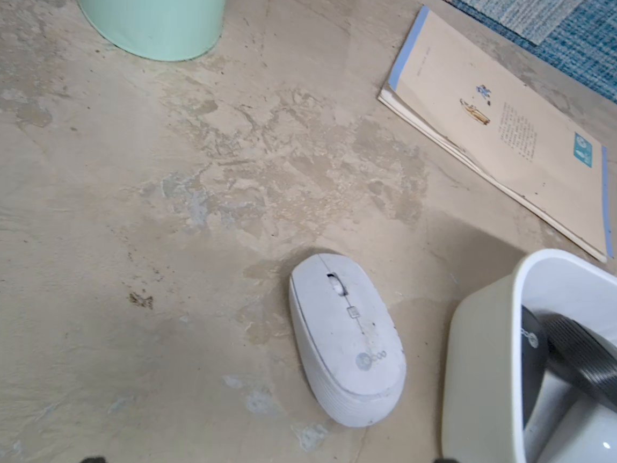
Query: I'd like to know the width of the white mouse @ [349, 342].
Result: ~57 millimetres
